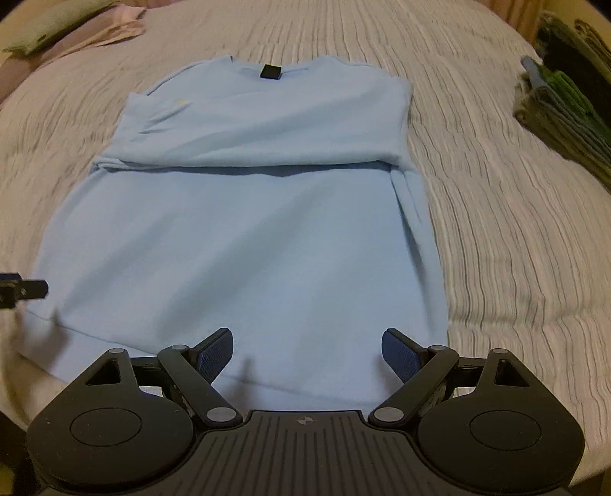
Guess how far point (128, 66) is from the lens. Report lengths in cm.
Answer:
45.4 centimetres
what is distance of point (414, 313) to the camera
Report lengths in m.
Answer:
0.207 metres
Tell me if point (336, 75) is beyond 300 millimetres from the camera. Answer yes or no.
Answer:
yes
